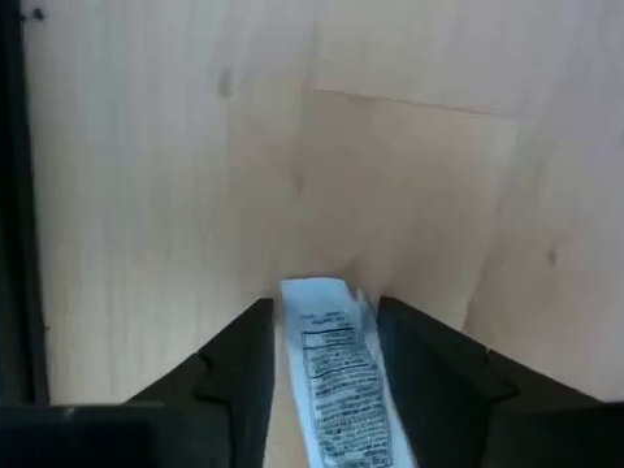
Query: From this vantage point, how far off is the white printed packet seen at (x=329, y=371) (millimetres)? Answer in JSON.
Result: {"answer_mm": 100}
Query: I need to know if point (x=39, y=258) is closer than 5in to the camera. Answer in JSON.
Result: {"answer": true}
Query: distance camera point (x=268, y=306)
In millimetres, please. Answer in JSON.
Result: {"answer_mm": 100}
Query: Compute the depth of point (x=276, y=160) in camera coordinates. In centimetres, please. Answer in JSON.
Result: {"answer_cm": 9.1}
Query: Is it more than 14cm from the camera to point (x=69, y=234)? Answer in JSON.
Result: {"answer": false}
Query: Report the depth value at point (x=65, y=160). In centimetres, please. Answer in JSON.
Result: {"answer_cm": 9.1}
